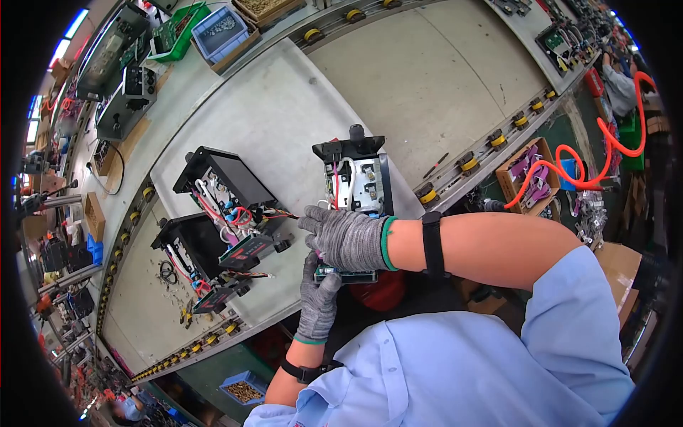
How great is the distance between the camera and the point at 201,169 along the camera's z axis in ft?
1.153

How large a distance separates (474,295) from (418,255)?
46.58 inches

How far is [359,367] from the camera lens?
0.988 feet

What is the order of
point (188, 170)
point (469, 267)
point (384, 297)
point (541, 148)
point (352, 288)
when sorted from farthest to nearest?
point (352, 288)
point (384, 297)
point (541, 148)
point (188, 170)
point (469, 267)

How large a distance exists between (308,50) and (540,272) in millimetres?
684

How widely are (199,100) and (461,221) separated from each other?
2.215 feet

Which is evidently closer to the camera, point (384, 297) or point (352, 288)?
point (384, 297)

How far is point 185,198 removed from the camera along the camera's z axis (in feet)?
1.623

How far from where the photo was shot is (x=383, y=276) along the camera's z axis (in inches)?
36.08

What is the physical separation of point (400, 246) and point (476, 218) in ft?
0.313

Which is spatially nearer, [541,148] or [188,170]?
[188,170]

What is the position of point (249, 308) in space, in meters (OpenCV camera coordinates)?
(-0.282, 0.266, 0.532)

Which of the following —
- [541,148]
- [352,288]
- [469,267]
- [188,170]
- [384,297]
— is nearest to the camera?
[469,267]

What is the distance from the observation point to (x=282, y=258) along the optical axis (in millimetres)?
519

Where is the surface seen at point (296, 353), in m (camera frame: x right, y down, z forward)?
(-0.097, 0.254, 0.333)

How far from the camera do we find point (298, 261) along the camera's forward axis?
51.8 cm

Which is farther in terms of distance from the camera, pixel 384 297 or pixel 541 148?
pixel 384 297

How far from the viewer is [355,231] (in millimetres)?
299

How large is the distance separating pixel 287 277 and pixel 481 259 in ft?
1.500

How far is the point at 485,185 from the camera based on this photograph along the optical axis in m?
0.490

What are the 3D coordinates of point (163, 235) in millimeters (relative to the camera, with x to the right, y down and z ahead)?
(-412, 47, 352)

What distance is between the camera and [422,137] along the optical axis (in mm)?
544

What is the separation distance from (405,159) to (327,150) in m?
0.290
